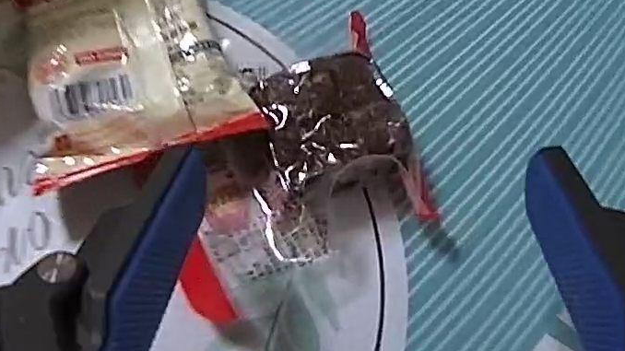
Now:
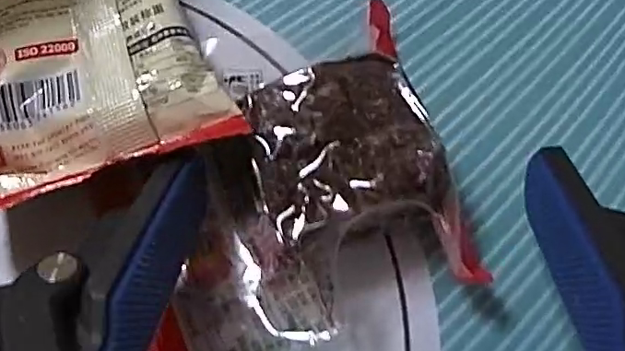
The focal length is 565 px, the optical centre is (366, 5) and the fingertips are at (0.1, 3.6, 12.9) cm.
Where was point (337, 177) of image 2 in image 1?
[329, 141]
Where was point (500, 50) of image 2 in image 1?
[455, 50]
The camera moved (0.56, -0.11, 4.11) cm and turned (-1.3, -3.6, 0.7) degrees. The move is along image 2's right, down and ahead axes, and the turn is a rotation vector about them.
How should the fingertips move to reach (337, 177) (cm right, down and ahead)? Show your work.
Same point in image 1: (329, 141)
Lens distortion: small
Without the rotation = (329, 141) rotated by (1.3, 3.6, -0.7) degrees = (366, 127)
Disparity in y = 127 - 177 = -50 px
Pixels from centre = 127 - 5 = 122 px
Depth = (focal length * move down - pixels from centre * move ahead) / disparity = (565 * (-0.11) - 122 * 4.11) / (-50) = (-62.15 - 501.42) / (-50) = -563.57 / (-50) = 11.3 cm
Right of the camera ~ -0.6 cm
Down from the camera ~ 3.6 cm
From the fingertips = (right, down, depth) - fingertips = (-0.6, 3.6, 11.3) - (0.1, 3.6, 12.9) = (-0.7, 0.0, -1.6) cm
Between the fingers? yes
